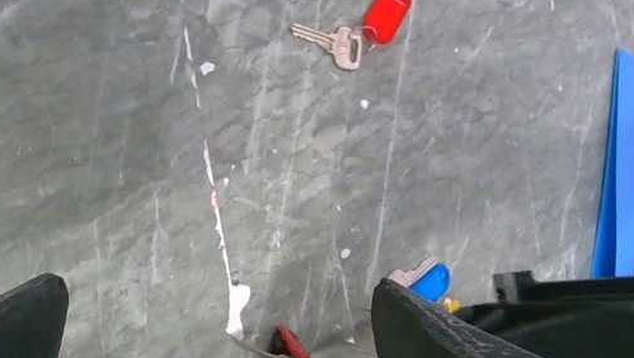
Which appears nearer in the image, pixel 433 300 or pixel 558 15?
pixel 433 300

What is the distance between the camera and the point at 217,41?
0.294 metres

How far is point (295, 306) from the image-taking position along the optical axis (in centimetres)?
32.4

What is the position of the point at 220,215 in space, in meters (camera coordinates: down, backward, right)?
(0.020, -0.293, -0.053)

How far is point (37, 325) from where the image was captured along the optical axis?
0.388 ft

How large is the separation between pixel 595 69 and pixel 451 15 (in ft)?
0.640

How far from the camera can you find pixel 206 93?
0.289 m

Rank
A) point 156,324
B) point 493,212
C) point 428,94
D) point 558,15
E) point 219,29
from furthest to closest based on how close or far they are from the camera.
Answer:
point 558,15 > point 493,212 > point 428,94 > point 219,29 > point 156,324

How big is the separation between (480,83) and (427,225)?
4.62 inches

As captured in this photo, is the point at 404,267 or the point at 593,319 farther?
the point at 404,267

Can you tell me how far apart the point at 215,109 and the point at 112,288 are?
0.354 ft

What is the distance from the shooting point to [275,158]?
0.316 meters

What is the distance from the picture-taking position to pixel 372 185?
363 millimetres

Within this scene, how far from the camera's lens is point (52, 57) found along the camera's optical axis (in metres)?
0.240

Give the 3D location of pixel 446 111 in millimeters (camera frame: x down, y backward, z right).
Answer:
(-47, -407, 89)

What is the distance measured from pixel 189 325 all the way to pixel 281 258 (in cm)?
6.7

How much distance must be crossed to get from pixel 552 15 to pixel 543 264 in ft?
0.675

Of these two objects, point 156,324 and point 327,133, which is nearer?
point 156,324

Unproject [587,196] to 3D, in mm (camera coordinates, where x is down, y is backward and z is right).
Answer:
(17, -528, 239)

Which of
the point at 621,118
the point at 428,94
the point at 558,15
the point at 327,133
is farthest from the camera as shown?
the point at 621,118

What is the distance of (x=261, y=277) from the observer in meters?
0.309

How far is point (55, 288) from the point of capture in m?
0.132

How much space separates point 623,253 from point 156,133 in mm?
449
